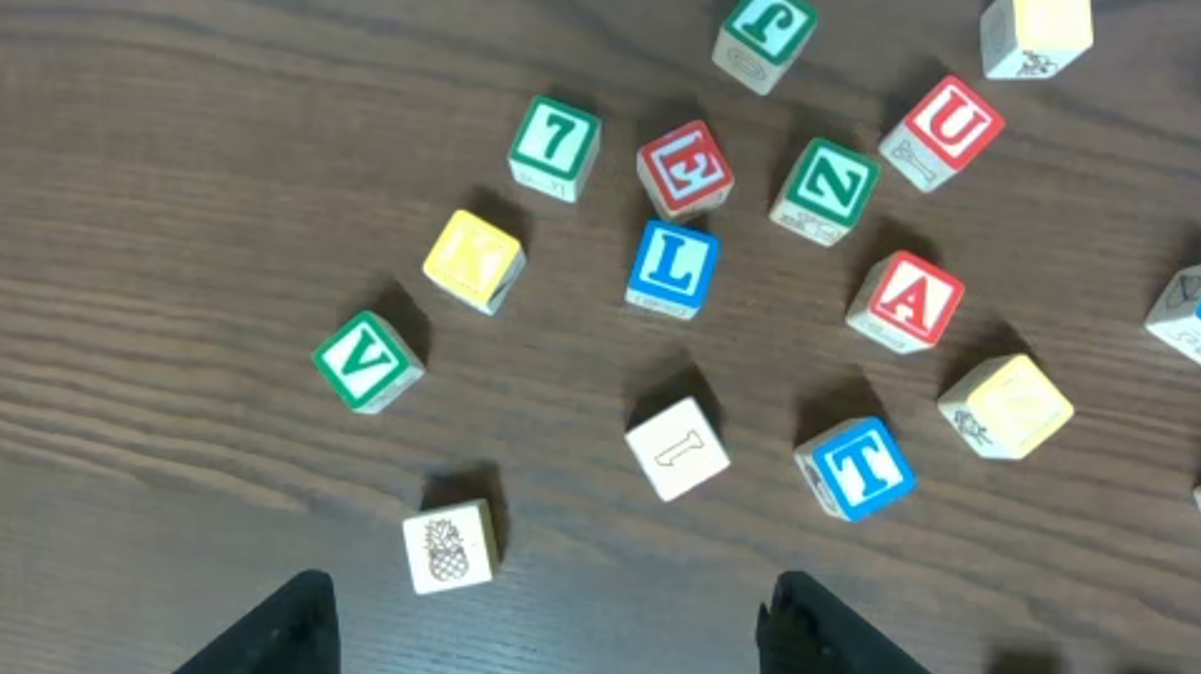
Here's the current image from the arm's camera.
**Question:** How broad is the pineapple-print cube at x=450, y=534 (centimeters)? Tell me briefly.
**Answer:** A gripper closing on the pineapple-print cube at x=450, y=534 needs an opening of about 3.4 cm.

